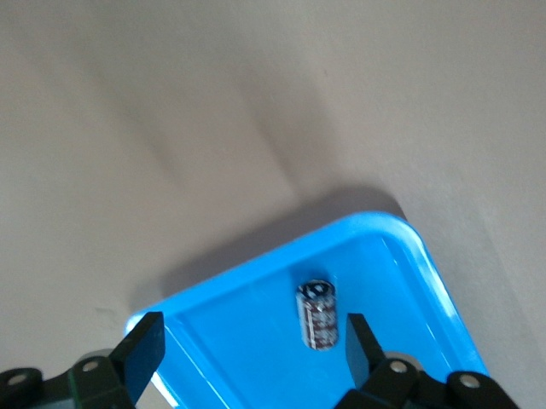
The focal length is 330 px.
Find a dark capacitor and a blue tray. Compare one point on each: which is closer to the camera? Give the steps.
Dark capacitor: at (318, 314), depth ≈ 24.6 cm
Blue tray: at (426, 256), depth ≈ 21.5 cm
Compare the depths: 21.5 < 24.6
Answer: blue tray
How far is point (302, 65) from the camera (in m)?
0.219
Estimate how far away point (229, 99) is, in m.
0.234
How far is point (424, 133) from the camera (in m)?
0.220
